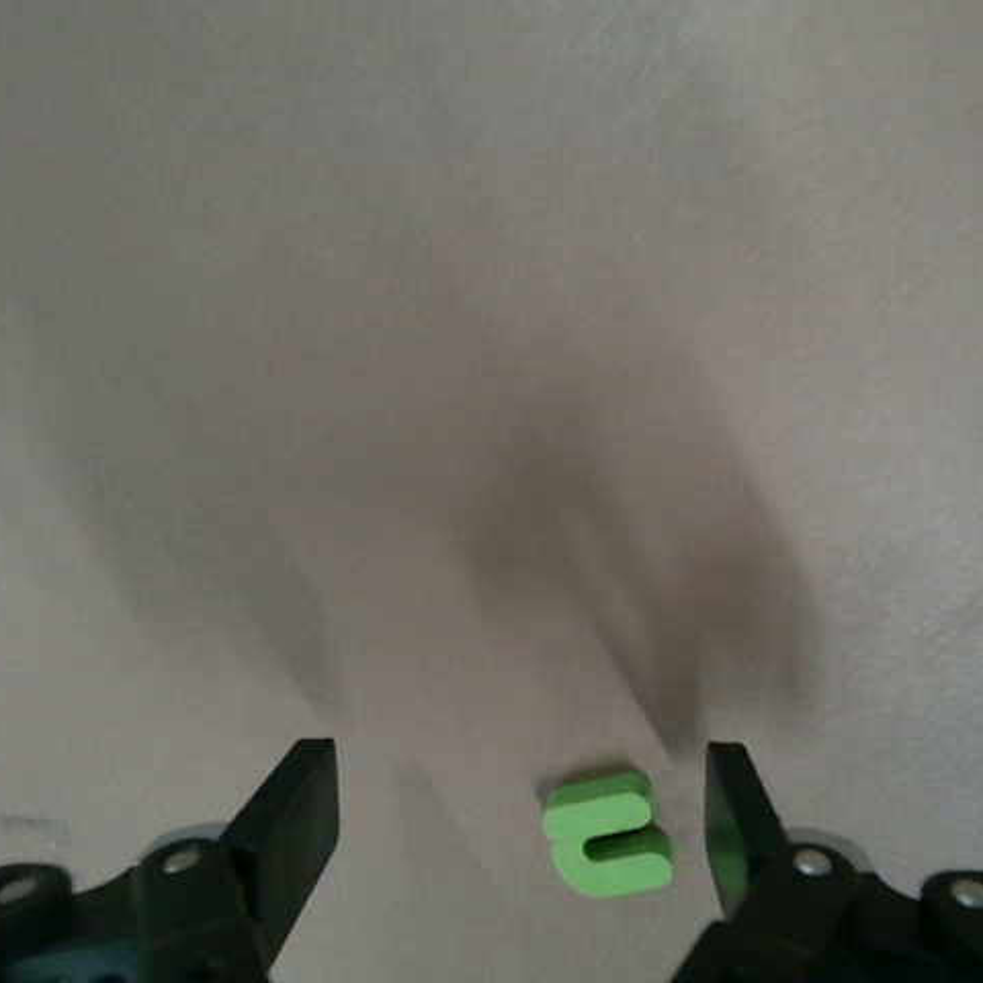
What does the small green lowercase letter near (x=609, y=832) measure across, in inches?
0.9
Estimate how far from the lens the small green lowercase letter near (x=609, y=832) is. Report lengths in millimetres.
175
